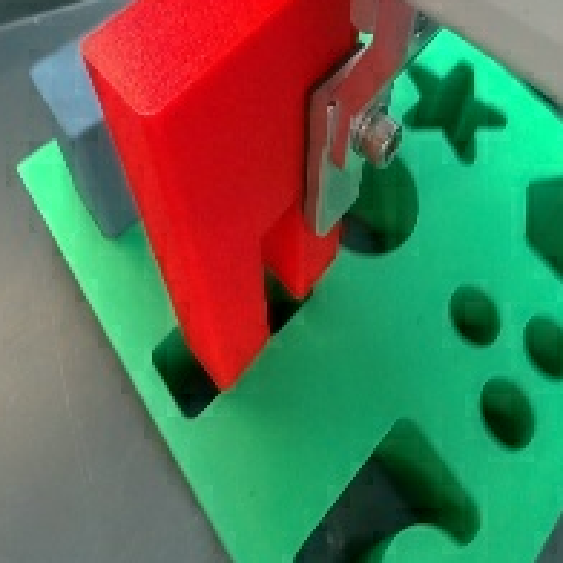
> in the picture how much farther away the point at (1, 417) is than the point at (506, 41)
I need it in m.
0.143 m
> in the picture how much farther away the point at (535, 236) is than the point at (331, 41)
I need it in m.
0.139 m
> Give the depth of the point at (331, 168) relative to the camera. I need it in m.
0.129 m
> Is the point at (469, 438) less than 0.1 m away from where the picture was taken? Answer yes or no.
no
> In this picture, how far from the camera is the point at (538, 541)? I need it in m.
0.161 m
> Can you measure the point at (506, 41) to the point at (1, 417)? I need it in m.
0.232 m
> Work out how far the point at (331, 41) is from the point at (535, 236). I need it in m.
0.191 m
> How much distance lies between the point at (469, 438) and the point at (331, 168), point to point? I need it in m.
0.099 m
